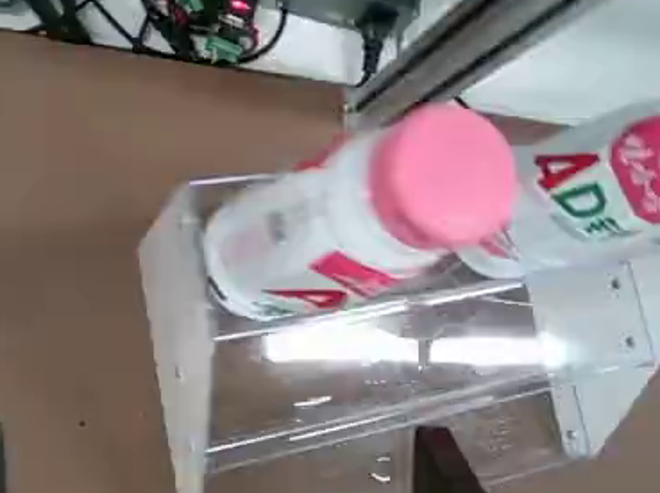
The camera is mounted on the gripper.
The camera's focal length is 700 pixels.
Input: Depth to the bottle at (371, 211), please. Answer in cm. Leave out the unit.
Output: 23.4
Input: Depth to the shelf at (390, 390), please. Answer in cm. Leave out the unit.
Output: 51.5
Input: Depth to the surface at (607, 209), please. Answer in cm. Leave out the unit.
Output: 31.1
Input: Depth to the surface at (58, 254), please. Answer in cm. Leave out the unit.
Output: 51.4
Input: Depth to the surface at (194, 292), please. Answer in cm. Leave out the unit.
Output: 36.3
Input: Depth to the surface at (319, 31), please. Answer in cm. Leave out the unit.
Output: 63.1
